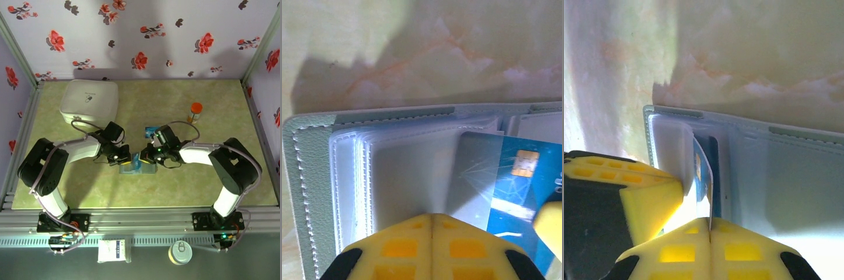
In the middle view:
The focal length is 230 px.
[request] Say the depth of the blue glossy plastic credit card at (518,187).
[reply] 9.4 centimetres
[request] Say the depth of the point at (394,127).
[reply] 7.3 centimetres
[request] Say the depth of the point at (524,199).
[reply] 9.4 centimetres
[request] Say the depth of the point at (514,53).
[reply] 9.7 centimetres
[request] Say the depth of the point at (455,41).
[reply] 8.2 centimetres
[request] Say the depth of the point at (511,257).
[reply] 6.0 centimetres
